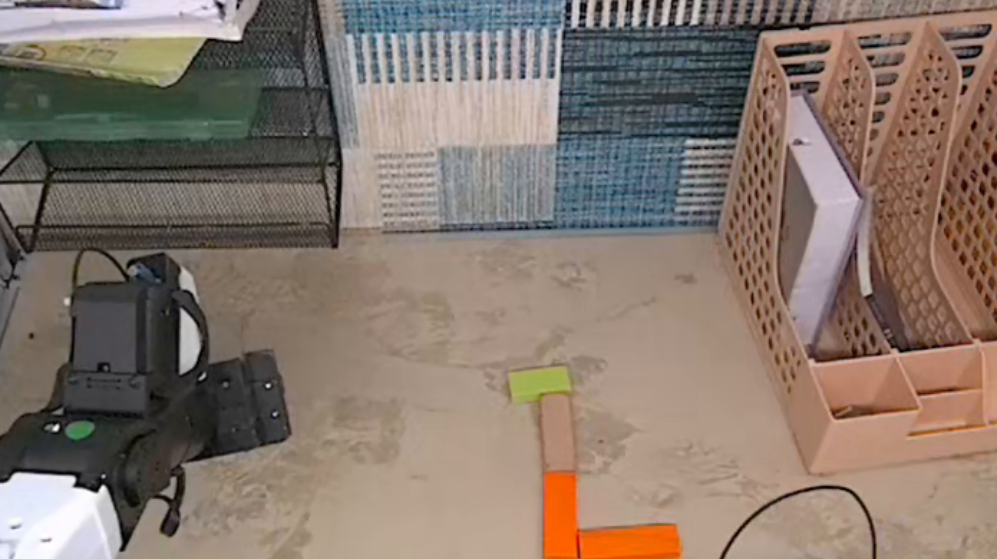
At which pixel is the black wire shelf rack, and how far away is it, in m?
(65, 197), 1.210 m
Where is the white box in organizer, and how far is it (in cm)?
(819, 202), 95.9 cm
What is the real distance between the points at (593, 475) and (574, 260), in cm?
28.3
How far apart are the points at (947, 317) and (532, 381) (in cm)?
40.9
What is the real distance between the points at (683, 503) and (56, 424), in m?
0.608
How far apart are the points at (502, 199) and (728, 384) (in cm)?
33.5
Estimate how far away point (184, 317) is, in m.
0.681
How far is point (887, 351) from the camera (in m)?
1.016
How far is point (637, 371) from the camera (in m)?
1.131
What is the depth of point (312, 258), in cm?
121.8
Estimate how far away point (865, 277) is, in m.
0.974
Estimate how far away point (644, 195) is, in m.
1.241
